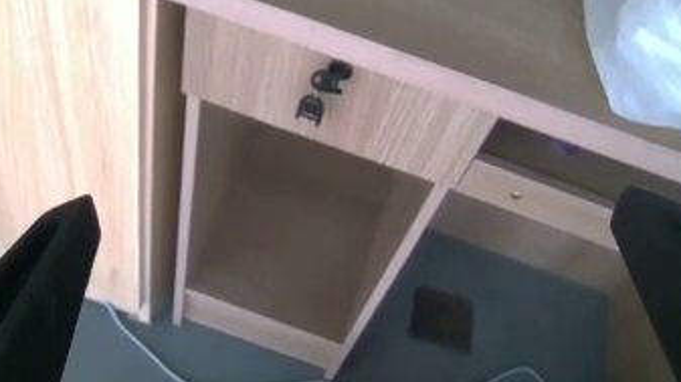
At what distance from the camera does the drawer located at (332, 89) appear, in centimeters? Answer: Looks like 56 centimeters.
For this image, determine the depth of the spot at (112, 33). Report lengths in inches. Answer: 22 inches.
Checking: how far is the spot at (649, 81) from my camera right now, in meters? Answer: Approximately 0.52 meters.
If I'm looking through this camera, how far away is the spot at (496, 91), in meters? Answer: Close to 0.53 meters.
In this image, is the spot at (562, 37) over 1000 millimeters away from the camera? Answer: No.
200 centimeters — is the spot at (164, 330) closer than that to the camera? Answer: Yes.
